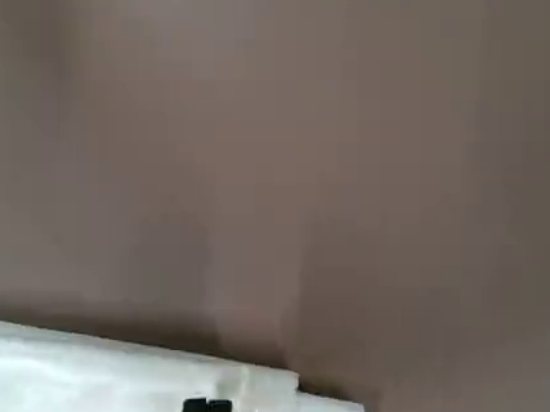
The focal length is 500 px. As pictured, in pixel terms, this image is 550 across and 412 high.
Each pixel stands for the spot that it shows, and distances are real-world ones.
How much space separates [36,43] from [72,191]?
6.3cm

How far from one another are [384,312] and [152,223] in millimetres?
93

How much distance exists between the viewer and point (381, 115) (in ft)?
0.63

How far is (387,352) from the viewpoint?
181mm

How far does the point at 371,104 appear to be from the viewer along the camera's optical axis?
0.632 feet

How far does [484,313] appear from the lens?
181 mm

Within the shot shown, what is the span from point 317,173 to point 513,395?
0.346 ft

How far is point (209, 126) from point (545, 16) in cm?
12.9

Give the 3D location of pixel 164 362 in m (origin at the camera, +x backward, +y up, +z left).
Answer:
(-0.173, -0.056, 0.040)

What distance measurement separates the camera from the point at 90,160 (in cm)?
19.5

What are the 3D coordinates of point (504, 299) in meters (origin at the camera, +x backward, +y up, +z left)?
(-0.181, -0.034, -0.081)

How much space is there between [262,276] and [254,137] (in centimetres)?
5.3

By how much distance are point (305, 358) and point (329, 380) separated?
0.038 feet

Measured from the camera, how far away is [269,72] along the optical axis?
196 mm

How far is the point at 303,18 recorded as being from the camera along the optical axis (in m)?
0.20

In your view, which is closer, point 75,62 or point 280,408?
point 280,408

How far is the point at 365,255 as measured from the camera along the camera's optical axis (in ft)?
0.61

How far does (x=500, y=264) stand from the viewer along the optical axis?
0.599 ft

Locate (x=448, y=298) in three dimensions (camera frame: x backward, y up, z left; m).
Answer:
(-0.182, -0.033, -0.062)

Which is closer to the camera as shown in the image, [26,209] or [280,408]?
[280,408]
